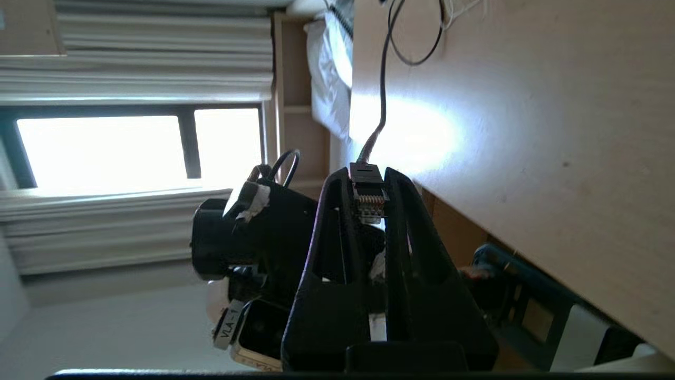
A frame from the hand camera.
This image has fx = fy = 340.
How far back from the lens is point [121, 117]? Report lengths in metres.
2.41m
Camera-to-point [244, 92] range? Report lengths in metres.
2.33m
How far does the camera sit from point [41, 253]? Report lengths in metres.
2.51m
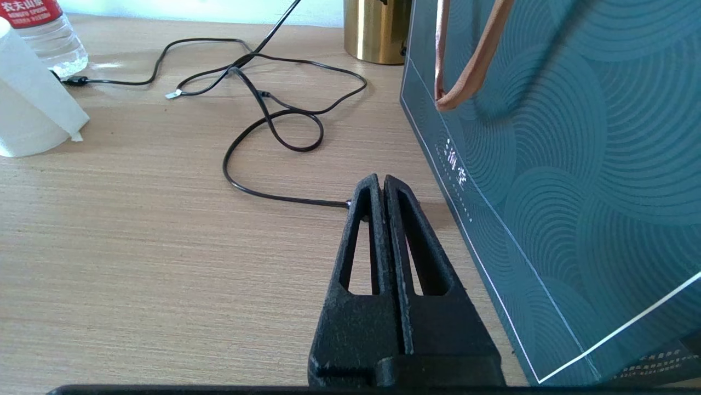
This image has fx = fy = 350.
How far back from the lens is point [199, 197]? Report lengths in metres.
0.31m
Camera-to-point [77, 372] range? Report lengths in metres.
0.22m
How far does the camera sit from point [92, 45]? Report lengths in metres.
0.51m
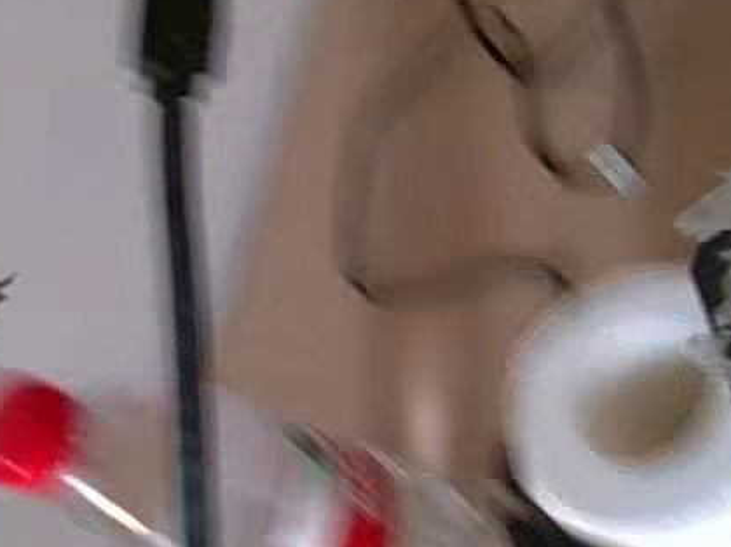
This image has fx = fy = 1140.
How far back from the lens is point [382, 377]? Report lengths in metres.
0.53m
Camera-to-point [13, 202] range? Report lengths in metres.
0.52m
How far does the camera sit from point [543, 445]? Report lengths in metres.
0.34m
